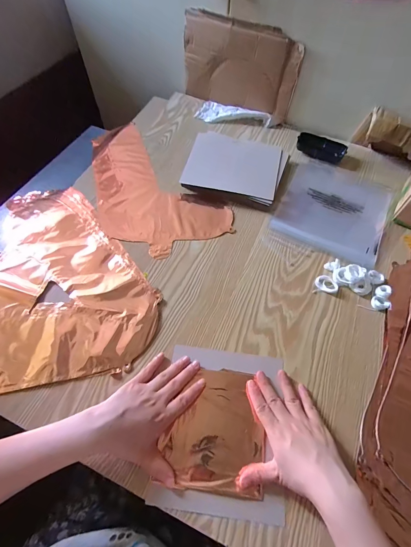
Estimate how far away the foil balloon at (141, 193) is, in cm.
60.2
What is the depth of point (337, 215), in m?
0.569
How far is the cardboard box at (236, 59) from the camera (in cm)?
65.6
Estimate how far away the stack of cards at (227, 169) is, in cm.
59.8
